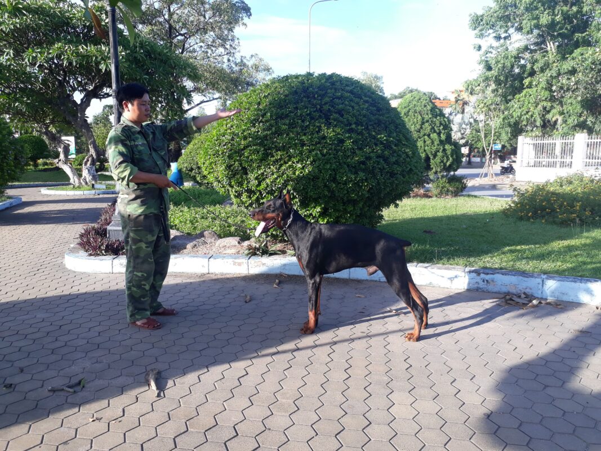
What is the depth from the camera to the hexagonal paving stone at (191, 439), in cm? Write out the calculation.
Edge pixels: (175, 440), (206, 440)
True size across the view ≈ 12.9 cm
Apparent size = 206 − 175 = 31 px
Focal length ≈ 470 px
Distance = focal length × true size / apparent size = 470 × 12.9 / 31 = 195.6 cm
